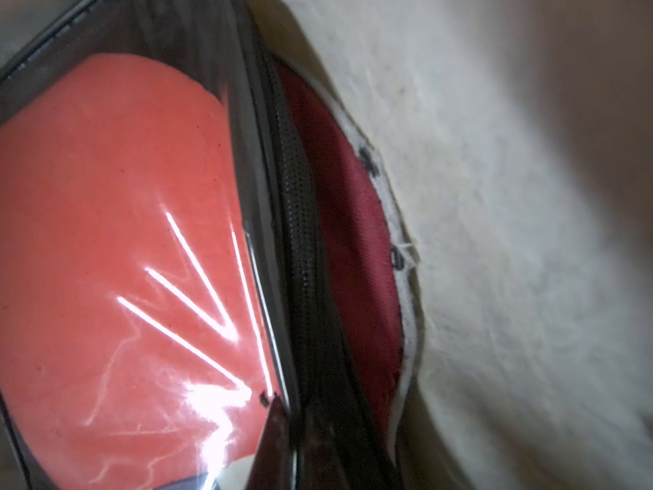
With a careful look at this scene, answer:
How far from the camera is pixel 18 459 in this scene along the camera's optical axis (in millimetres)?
127

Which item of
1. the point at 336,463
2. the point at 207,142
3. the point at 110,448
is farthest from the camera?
the point at 110,448

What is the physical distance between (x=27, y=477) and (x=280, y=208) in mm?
170

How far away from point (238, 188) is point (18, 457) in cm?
17.5

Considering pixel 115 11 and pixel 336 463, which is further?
pixel 115 11

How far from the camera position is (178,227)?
0.310ft

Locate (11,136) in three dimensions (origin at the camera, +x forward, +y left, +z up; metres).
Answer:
(0.103, 0.127, 0.041)

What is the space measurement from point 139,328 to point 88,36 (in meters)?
0.10

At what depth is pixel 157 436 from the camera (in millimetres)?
107

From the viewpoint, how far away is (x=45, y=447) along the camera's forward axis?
112 millimetres

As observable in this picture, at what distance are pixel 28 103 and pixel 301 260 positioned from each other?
122 millimetres

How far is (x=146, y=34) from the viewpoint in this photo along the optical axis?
0.09m

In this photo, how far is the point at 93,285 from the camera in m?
0.10

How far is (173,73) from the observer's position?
0.296ft

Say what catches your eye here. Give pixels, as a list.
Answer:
- maroon case [351,251]

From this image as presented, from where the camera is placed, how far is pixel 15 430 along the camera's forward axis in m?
0.11

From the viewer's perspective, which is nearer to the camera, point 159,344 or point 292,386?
point 292,386

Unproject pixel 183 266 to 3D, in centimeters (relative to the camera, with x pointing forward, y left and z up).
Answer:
(9.6, 5.0, -0.7)
